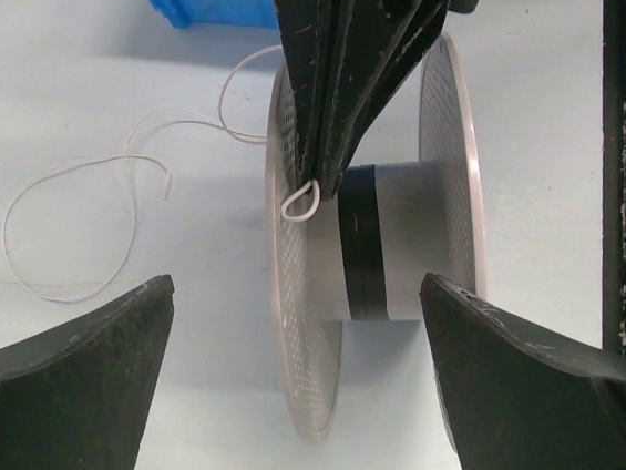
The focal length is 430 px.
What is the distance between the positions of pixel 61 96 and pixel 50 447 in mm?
443

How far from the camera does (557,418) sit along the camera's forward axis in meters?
0.072

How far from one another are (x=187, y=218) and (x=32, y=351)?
0.290 meters

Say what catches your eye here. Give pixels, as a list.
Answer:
- wire [77, 186]

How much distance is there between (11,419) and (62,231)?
1.207ft

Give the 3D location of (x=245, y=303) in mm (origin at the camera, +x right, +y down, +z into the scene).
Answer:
(-53, 53, 337)

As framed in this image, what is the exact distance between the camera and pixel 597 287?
0.298 m

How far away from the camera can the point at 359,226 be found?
0.193m

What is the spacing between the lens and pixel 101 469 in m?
0.095

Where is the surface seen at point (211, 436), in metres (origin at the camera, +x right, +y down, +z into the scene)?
(-0.075, 0.148, 0.315)

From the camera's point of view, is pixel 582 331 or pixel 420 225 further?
pixel 582 331

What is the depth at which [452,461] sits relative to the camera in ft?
0.935

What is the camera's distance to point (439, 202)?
7.50 inches

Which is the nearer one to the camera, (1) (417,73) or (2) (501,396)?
(2) (501,396)

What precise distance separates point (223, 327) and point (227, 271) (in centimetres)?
4.5

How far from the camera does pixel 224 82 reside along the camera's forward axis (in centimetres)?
39.5

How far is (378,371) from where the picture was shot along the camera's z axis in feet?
1.009

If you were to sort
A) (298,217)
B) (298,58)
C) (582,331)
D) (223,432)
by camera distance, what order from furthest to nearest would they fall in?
(223,432), (582,331), (298,217), (298,58)
